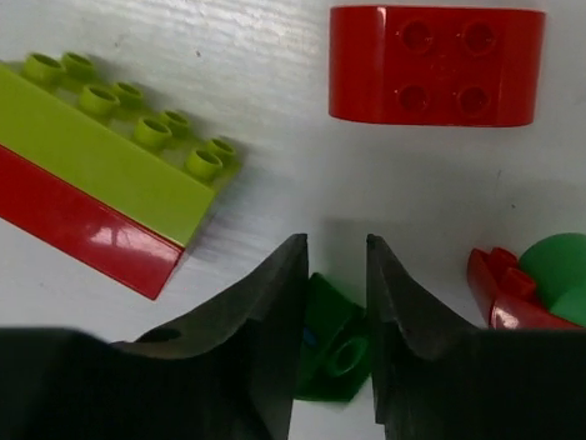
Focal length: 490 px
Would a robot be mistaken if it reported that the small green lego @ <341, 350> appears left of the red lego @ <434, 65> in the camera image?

No.

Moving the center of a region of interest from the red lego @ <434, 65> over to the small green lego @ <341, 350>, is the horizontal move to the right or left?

Left.

